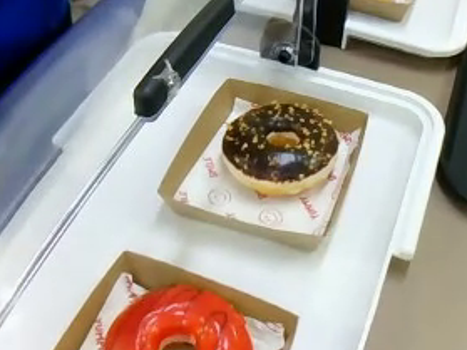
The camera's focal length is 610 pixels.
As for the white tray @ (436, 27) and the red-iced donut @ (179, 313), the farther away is the white tray.
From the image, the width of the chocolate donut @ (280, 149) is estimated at 9 cm.
